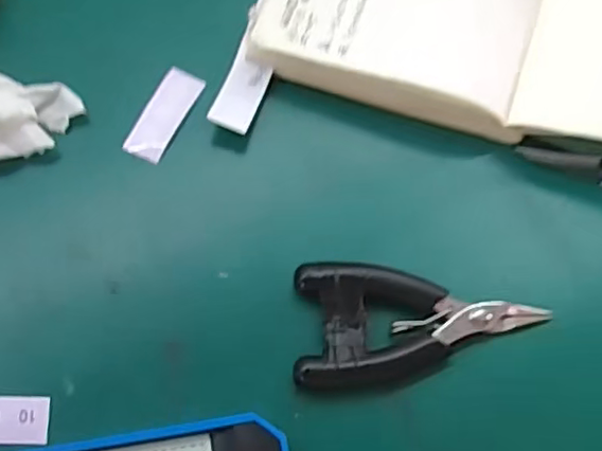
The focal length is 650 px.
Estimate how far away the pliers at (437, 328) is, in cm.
25.7
